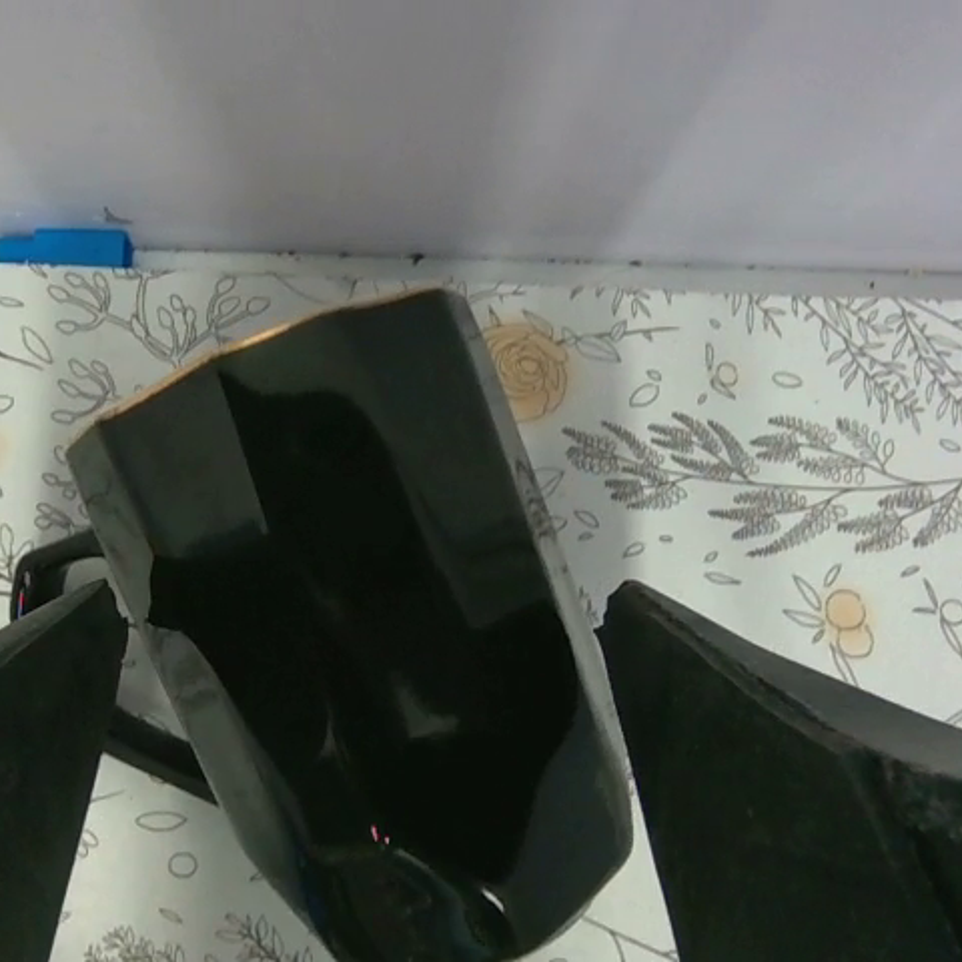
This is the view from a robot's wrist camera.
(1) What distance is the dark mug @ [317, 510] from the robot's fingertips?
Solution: 3.0 cm
